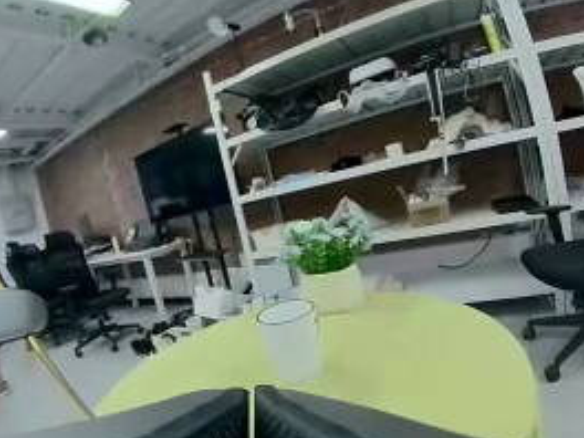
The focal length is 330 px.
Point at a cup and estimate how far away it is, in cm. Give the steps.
Position in the image: (290, 326)
Opposite edges: (265, 347), (319, 336)
Size in the image = √((319 - 265)² + (347 - 336)²) = 55 px
True size ≈ 7.5 cm
Distance from the camera = focal length × true size / size in the image = 330 × 7.5 / 55 = 45.0 cm
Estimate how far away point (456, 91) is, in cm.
202.8
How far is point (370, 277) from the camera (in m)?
2.27
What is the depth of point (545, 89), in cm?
139.5
